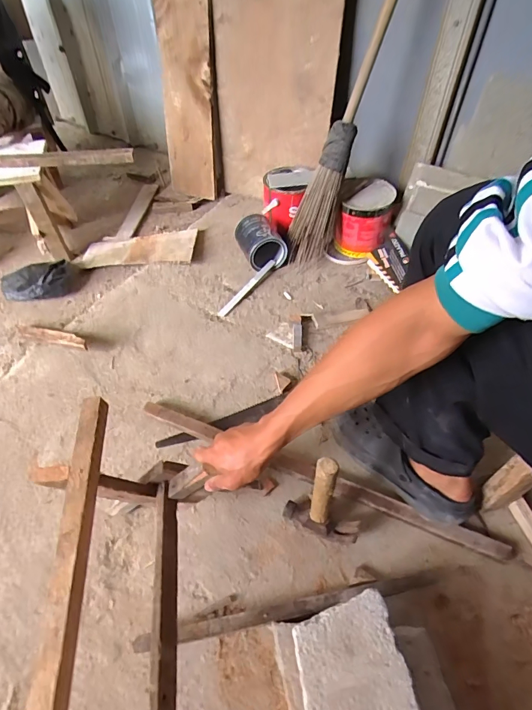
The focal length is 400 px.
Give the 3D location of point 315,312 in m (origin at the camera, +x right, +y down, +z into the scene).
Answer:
(0.123, -0.105, 1.008)

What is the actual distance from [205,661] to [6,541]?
38.2 centimetres

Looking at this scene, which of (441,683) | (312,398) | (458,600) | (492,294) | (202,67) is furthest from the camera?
(202,67)

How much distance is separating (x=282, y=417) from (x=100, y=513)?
1.401ft

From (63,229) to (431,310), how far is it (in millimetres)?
1273

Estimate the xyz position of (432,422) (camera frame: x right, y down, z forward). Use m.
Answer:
(0.239, 0.097, 0.580)

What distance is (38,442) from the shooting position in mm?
794

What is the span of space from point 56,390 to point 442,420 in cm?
76.2

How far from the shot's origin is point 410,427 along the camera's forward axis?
61.4 centimetres

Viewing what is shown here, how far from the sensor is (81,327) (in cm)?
98.6

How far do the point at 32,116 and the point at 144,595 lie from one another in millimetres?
1440

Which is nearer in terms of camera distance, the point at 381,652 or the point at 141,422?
the point at 381,652

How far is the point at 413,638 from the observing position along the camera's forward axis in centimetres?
53.3

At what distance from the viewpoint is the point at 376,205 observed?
1.112 meters

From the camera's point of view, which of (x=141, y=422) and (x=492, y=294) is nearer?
(x=492, y=294)

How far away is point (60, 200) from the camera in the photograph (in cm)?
117.7

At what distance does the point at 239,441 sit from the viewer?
52.4 cm

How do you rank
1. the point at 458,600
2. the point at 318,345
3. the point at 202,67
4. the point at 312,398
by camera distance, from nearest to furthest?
1. the point at 312,398
2. the point at 458,600
3. the point at 318,345
4. the point at 202,67

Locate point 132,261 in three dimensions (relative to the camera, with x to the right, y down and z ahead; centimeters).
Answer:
(-38.3, -26.9, 116.1)

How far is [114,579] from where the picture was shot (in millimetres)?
643

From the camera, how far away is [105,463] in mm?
771

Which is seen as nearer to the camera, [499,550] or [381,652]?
[381,652]

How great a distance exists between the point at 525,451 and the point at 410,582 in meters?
0.291
